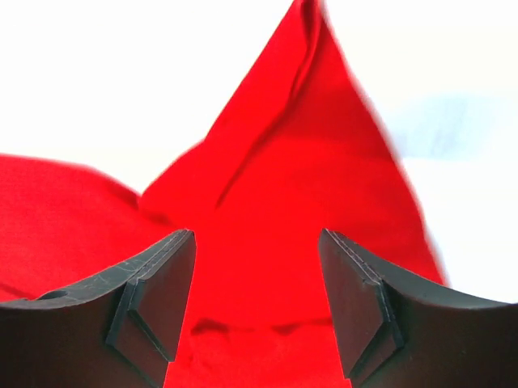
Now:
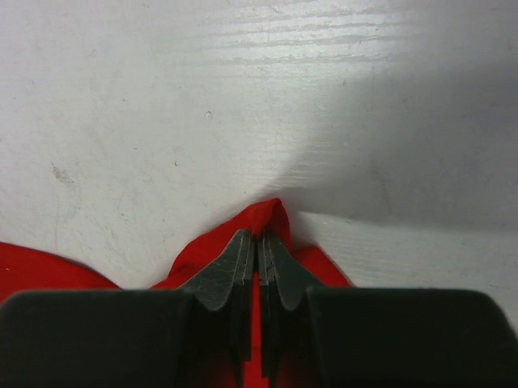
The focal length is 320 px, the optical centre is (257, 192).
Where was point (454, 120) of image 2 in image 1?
out of view
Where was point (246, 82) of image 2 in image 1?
out of view
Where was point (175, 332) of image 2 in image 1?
on the gripper
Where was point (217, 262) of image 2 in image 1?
on the gripper
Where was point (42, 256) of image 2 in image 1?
[36, 166]
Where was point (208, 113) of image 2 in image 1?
out of view
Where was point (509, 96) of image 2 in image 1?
out of view
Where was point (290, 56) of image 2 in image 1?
out of view
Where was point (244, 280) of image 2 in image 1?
on the gripper
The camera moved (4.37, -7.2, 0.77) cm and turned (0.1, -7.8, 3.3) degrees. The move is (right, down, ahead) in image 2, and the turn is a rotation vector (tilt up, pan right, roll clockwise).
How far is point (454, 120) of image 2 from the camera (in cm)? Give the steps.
In image 1: out of view, so can't triangulate
Depth by eye ≈ 11.6 cm
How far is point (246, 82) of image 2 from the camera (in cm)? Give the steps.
In image 1: out of view, so can't triangulate
Depth by eye ≈ 14.1 cm
